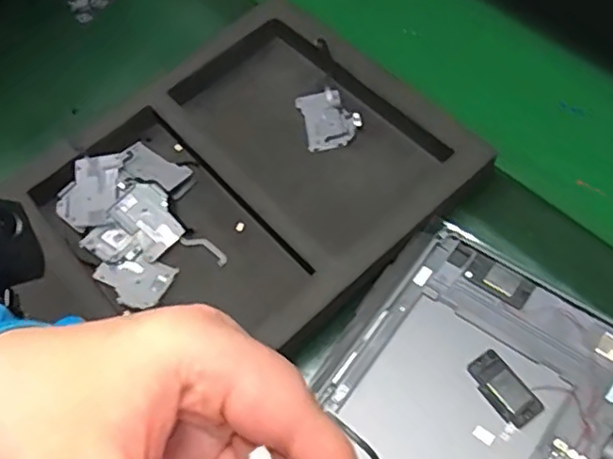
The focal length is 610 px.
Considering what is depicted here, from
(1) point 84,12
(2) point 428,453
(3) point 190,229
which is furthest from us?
(1) point 84,12

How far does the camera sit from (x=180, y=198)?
41.4cm

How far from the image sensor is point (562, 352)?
0.322 metres

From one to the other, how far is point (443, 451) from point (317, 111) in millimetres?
239

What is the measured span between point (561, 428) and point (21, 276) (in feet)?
0.854

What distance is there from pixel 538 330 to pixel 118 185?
28.0 cm

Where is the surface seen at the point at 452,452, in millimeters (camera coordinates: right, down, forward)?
(74, 113, 309)

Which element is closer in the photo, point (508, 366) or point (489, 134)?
point (508, 366)

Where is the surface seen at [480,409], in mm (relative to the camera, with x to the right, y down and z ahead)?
(90, 93, 315)

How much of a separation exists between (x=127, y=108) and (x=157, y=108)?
0.022 metres

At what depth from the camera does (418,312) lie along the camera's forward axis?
342 mm

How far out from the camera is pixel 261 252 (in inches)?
15.16

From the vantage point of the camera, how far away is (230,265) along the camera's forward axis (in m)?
0.387

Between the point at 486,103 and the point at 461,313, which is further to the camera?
the point at 486,103

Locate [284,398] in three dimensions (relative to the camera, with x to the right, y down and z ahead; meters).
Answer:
(-0.006, 0.045, 0.162)

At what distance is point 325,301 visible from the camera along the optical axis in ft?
1.135

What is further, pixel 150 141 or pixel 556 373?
pixel 150 141

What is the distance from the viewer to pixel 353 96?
43.0 cm

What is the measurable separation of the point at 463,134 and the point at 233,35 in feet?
0.616

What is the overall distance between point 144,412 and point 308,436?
0.043 meters

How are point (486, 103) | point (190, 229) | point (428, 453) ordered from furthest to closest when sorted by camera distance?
point (486, 103) > point (190, 229) > point (428, 453)

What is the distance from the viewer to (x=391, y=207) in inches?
14.63

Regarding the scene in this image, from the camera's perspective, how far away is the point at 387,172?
1.284ft
